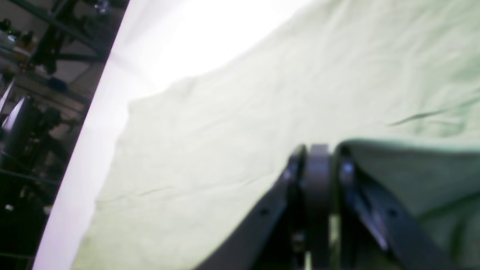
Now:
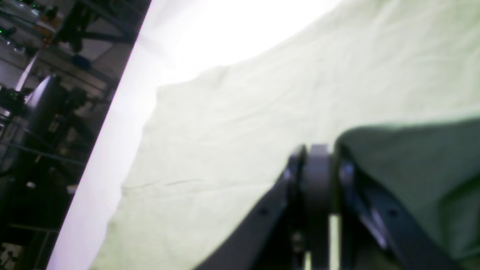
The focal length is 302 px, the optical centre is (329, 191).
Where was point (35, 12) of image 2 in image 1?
[11, 38]
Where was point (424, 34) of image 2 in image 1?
[370, 36]
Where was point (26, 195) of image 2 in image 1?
[5, 218]
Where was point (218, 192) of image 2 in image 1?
[188, 198]
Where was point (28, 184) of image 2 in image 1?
[7, 207]
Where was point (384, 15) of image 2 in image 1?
[335, 21]
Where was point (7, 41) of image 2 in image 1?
out of view
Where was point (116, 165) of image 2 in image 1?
[92, 181]
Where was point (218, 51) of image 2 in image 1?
[187, 64]
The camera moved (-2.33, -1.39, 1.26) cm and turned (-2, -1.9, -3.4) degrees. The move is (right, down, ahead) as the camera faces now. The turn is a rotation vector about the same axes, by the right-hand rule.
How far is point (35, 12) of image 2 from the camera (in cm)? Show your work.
Same point in image 1: (11, 38)
Lens distortion: too large to triangulate
Depth by eye ~ 258.4 cm
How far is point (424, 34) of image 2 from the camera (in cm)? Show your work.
Same point in image 1: (370, 36)
Lens distortion: small
With the camera's turn undone = (370, 36) rotated by (2, 1.9, 3.4) degrees = (391, 25)
Disparity in x = 391 - 424 = -33 px
Pixels from centre = 391 - 329 = 62 px
Depth = (focal length * move right - pixels from centre * move ahead) / disparity = (302 * (-2.33) - 62 * 1.26) / (-33) = (-703.66 - 78.12) / (-33) = -781.78 / (-33) = 23.7 cm
